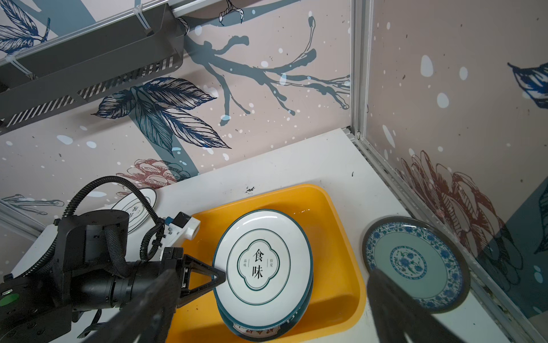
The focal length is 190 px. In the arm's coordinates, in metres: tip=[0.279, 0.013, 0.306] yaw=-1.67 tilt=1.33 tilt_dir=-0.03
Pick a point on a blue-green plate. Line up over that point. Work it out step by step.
Blue-green plate: at (415, 261)
Going straight down, the gripper lands: below the picture
Error right in the picture ≈ 0.179 m
Error up in the picture ≈ 0.119 m
Picture right, in the arm's axes = (cos(yaw), sin(yaw)) = (cos(-1.67), sin(-1.67)) = (-0.099, -0.995)
Picture up, in the arm's axes = (-sin(yaw), cos(yaw)) = (0.995, -0.099)
Move = error right · picture right + error up · picture up = 0.179 · (-0.099, -0.995) + 0.119 · (0.995, -0.099) = (0.101, -0.190) m
New position = tip + move = (0.279, 0.013) + (0.101, -0.190) = (0.380, -0.177) m
Length of the move = √(0.101² + (-0.190)²) = 0.215 m
Lined up to begin with (within 0.02 m)? 0.215 ≥ 0.02, so no
